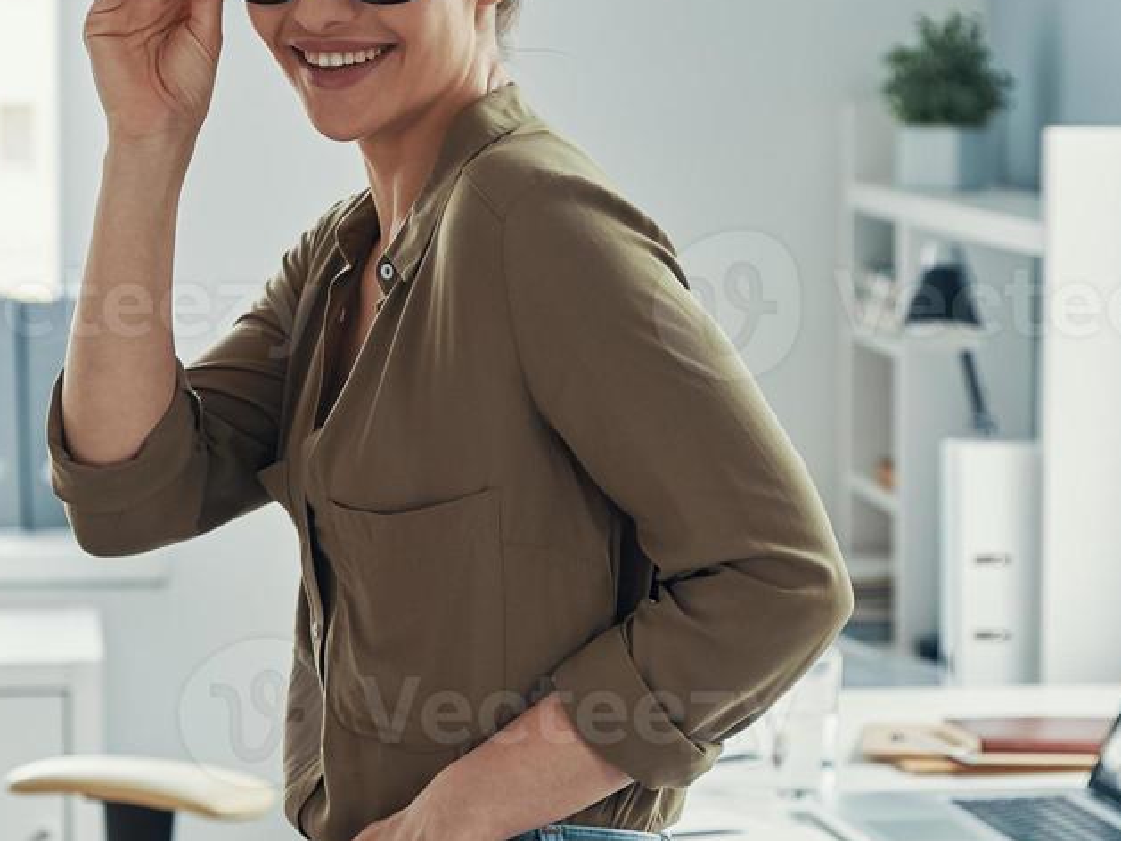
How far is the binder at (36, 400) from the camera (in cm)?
323.2
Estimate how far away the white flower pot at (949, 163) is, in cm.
309.4
